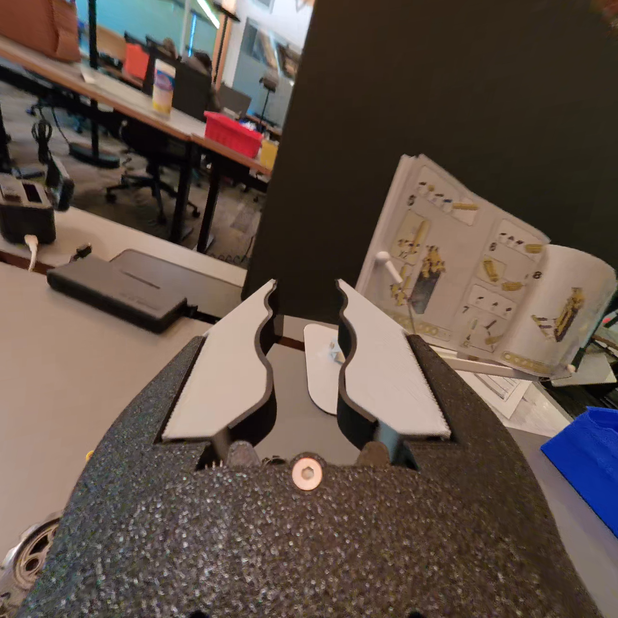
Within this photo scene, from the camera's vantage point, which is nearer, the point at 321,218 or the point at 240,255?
the point at 321,218

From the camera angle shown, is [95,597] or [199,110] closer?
[95,597]

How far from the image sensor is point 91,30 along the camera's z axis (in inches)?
78.72

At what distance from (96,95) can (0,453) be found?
162.7 centimetres

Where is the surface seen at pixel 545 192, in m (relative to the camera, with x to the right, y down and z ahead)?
(0.206, -0.102, 0.226)

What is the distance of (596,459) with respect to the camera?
37.0 centimetres

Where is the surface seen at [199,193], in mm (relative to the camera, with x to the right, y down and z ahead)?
(-1216, -1284, 2885)

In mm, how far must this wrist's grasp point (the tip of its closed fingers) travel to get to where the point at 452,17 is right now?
199

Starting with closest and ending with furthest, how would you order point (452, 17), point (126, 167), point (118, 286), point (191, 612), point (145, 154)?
point (191, 612) < point (452, 17) < point (118, 286) < point (145, 154) < point (126, 167)

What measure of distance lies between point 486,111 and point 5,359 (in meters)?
0.42

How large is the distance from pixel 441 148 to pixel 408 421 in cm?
20.3

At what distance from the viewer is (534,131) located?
0.21 metres

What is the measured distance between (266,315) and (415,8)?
216 millimetres

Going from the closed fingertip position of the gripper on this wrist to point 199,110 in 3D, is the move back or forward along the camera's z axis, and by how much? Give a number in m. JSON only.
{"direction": "forward", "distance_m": 2.010}

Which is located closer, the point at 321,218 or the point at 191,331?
the point at 321,218

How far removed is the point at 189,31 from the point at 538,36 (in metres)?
7.31

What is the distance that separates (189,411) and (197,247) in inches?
80.15

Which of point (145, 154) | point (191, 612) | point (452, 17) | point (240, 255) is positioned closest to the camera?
point (191, 612)

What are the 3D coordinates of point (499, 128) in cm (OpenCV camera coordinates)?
(14.5, -13.7, 19.7)

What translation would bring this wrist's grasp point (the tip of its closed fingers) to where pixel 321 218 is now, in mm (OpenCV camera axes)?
(8, -47, 25)

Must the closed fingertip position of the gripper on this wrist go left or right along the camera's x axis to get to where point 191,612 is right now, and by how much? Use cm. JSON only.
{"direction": "left", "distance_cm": 1.7}

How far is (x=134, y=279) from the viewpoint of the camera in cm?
32.0

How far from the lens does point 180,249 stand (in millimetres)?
452

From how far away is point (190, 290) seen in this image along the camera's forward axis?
0.38 m

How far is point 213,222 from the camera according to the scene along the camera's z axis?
96.96 inches

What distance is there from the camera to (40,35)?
121.5cm

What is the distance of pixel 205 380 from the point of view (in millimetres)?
77
